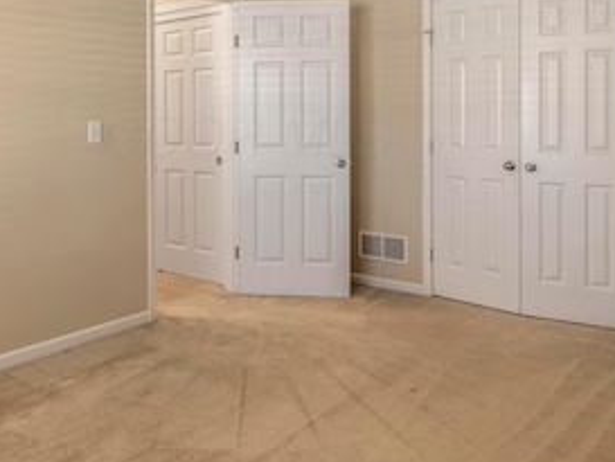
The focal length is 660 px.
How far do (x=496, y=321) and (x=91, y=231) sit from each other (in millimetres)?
2427

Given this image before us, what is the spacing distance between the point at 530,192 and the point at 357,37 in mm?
1610

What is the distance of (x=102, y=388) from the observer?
299 cm

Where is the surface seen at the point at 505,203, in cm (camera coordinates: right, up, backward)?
(122, 19, -424)

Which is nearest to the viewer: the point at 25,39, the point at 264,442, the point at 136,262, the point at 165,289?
the point at 264,442

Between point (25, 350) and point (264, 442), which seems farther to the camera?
point (25, 350)

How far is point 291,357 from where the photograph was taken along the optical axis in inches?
135

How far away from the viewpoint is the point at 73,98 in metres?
3.29

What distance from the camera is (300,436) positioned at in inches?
104

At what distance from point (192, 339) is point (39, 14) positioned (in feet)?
6.24

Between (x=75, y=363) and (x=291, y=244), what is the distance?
176 cm

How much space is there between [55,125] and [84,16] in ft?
1.99

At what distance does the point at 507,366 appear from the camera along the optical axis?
3410 millimetres

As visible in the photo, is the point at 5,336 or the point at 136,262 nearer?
the point at 5,336

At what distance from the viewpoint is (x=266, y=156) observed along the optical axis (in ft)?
14.7

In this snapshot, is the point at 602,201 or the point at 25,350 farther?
the point at 602,201

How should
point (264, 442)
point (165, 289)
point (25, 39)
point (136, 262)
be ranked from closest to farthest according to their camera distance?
point (264, 442), point (25, 39), point (136, 262), point (165, 289)

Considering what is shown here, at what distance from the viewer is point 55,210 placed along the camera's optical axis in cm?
331

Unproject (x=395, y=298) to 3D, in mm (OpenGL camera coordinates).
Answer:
(569, -427, -4587)

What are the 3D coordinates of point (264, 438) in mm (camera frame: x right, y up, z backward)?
(-175, -763, -2604)

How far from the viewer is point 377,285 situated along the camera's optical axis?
4866mm

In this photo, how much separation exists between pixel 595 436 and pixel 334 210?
7.27 ft

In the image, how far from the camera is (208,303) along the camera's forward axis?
14.4 ft
